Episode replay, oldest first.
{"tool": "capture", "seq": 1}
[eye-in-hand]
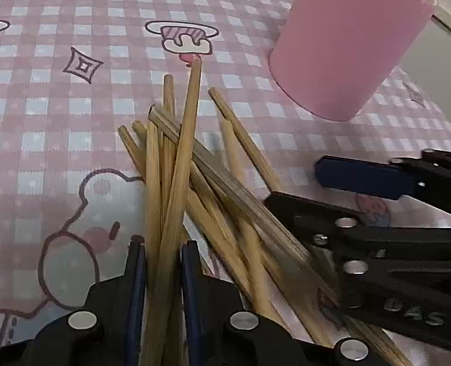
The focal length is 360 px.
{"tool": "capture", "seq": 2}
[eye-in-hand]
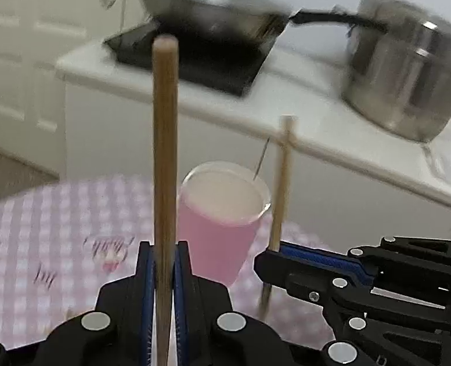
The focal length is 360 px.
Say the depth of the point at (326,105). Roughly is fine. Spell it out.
Twenty-seven inches
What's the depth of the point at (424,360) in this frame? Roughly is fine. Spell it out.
Four inches
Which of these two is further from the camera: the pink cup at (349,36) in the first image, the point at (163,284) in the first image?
The pink cup at (349,36) in the first image
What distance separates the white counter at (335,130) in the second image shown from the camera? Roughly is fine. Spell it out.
Twenty-three inches
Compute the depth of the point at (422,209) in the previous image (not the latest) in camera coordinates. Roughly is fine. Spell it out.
Nine inches
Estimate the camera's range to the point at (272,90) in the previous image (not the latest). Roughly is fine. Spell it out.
Nine inches
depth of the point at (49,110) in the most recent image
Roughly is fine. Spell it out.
Fifty inches
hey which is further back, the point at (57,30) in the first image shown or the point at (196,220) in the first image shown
The point at (57,30) in the first image shown
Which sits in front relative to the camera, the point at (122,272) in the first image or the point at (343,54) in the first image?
The point at (122,272) in the first image
